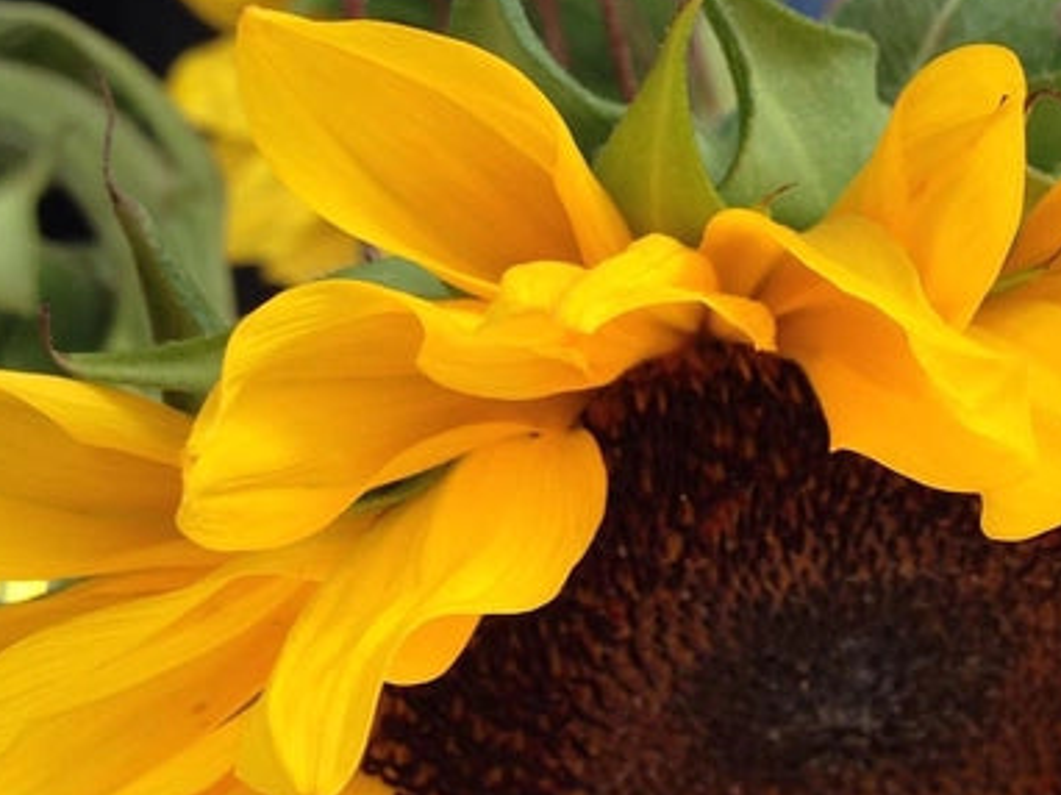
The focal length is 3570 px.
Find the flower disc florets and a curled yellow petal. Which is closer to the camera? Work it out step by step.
Flower disc florets: pixel (829, 715), depth ≈ 42.7 cm
Curled yellow petal: pixel (398, 159), depth ≈ 34.1 cm
Depths: 34.1 < 42.7
Closer to the camera: curled yellow petal
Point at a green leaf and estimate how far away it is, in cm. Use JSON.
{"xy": [787, 93], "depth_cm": 34.6}
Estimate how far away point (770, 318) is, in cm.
35.1
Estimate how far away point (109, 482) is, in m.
0.36
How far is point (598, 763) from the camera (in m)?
0.43
